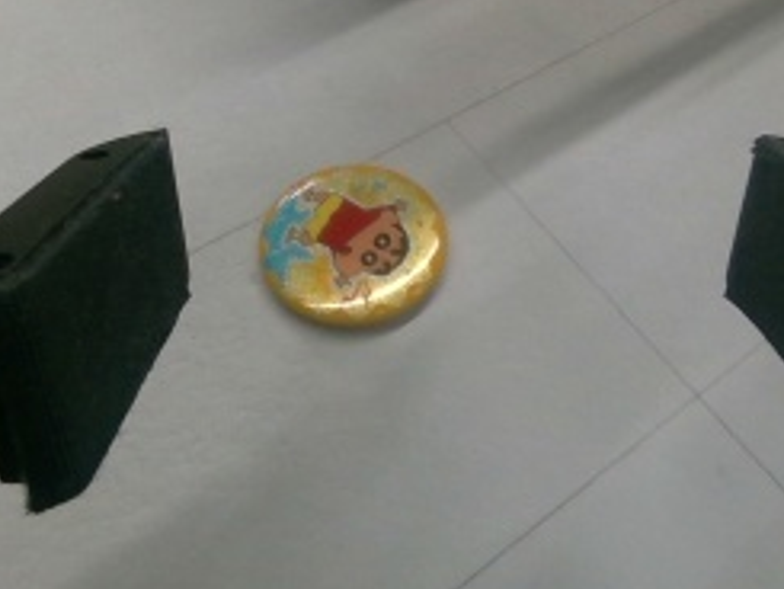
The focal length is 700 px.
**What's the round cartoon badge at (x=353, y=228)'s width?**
0.043 m

